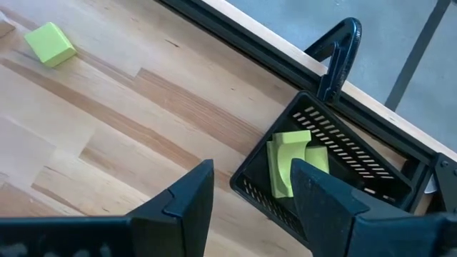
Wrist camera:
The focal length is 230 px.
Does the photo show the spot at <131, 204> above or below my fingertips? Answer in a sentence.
The spot at <131, 204> appears below the fingertips in the photo.

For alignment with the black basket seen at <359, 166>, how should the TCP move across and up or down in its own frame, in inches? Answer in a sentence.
It's 5.2 inches right and 2.9 inches down.

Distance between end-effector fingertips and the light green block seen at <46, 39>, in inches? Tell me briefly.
9.7 inches from the fingertips.

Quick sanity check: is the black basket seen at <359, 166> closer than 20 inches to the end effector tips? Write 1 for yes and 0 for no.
1

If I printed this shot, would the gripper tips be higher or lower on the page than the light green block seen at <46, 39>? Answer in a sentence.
In the shot, the gripper tips appear lower than the light green block seen at <46, 39>.

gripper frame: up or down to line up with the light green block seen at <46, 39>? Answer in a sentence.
The gripper should go up.

